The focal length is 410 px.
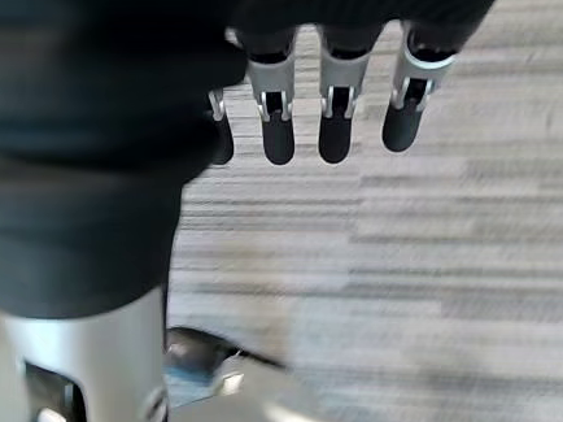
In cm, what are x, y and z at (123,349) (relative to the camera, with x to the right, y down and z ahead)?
(-2.9, 2.6, 7.3)

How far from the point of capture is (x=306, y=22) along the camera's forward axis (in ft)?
0.234

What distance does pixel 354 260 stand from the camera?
60.4 centimetres

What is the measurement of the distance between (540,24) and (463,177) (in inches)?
11.04

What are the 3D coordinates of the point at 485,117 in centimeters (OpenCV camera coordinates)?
(30.5, -13.8, 64.9)

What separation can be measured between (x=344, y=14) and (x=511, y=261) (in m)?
0.610

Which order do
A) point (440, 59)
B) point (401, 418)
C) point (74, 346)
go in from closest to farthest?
point (74, 346)
point (440, 59)
point (401, 418)

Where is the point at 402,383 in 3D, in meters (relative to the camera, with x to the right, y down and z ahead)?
(0.164, 0.234, 0.552)

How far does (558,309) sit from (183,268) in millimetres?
524

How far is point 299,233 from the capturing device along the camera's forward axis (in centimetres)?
62.2

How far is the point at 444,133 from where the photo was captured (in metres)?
0.648

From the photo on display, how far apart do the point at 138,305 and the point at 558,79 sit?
76.0 cm

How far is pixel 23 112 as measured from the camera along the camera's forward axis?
49 millimetres

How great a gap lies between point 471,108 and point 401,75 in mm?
573

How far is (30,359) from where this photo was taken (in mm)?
71

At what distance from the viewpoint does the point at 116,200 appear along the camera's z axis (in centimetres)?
5.8

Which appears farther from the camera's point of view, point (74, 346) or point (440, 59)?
point (440, 59)

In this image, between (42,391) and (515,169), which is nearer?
(42,391)

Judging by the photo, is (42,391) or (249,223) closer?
(42,391)

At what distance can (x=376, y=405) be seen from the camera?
21.52 inches

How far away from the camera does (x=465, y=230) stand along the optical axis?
23.80 inches

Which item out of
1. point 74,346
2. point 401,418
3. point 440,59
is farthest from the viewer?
point 401,418

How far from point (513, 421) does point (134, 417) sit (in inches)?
23.64
